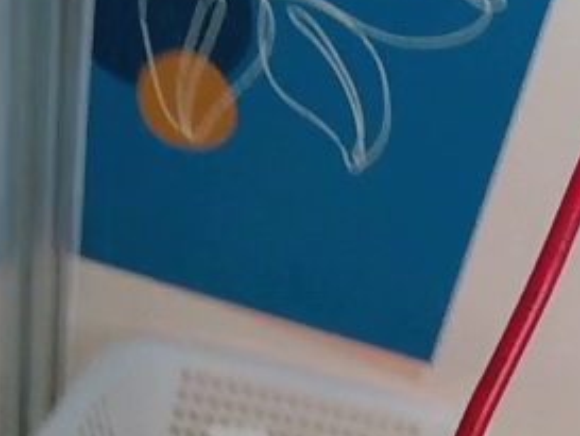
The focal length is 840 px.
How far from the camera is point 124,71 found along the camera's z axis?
0.520 metres

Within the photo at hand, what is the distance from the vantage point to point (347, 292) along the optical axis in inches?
21.43

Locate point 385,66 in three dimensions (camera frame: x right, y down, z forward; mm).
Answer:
(55, -84, 473)

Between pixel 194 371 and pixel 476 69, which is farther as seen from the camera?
pixel 194 371

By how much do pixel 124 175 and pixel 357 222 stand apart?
151 mm

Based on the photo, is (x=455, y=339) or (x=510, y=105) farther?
(x=455, y=339)

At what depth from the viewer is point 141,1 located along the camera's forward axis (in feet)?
1.633

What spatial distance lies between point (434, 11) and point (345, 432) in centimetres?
27.8

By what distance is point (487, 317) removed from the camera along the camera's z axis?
52.4 cm

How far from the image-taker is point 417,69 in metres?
0.468

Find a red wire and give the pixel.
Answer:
(564, 220)

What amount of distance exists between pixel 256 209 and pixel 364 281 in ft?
0.270

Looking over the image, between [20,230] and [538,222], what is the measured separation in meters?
0.322

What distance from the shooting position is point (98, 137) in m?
0.545

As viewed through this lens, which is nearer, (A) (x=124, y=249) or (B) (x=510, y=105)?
(B) (x=510, y=105)

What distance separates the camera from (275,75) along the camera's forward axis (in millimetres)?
494

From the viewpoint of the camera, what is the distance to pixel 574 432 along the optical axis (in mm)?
543

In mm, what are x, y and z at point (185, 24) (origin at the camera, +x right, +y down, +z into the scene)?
(-57, -109, 496)
